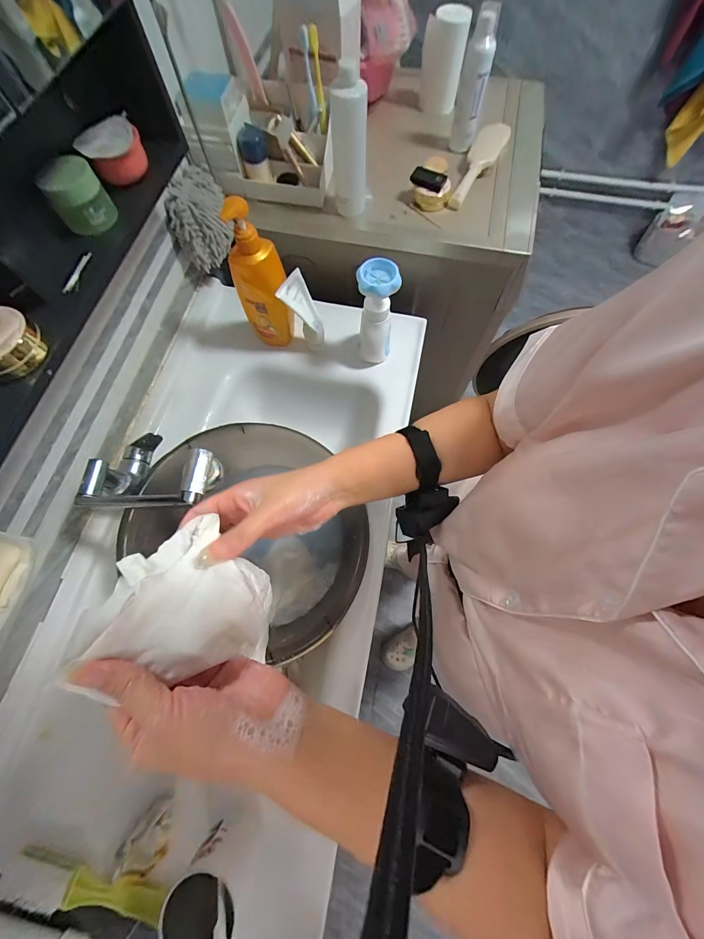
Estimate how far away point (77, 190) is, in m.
0.365
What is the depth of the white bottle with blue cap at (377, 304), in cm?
63.3
